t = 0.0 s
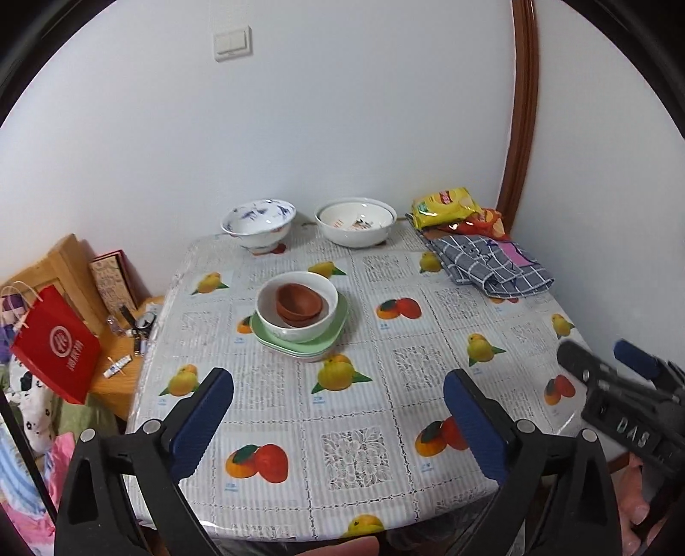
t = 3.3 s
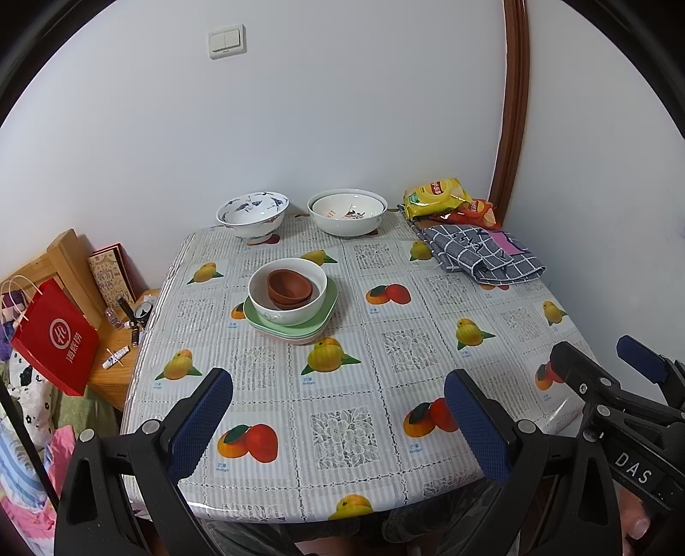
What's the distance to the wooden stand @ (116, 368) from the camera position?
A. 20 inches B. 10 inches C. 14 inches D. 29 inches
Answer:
A
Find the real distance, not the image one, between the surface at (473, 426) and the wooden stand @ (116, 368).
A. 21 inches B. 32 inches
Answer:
B
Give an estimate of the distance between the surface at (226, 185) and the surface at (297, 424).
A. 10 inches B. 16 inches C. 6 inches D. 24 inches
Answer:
D
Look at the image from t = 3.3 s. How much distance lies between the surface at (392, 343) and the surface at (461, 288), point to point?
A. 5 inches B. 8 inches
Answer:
B
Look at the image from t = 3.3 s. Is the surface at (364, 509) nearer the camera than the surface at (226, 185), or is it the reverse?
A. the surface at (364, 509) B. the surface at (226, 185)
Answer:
A
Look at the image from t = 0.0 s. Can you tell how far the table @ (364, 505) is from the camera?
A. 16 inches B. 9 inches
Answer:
B
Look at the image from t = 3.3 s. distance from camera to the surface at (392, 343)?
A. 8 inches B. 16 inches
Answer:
B
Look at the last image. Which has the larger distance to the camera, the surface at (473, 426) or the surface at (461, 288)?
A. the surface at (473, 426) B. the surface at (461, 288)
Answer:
B
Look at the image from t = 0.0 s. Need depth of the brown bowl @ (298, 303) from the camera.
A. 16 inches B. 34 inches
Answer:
A
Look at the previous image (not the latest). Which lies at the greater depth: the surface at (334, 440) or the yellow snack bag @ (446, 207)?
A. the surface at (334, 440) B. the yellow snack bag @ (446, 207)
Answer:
B
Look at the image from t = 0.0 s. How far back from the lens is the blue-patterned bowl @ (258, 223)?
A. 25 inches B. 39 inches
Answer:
A
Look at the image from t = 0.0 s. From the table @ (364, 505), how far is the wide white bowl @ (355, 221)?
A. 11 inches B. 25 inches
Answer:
B
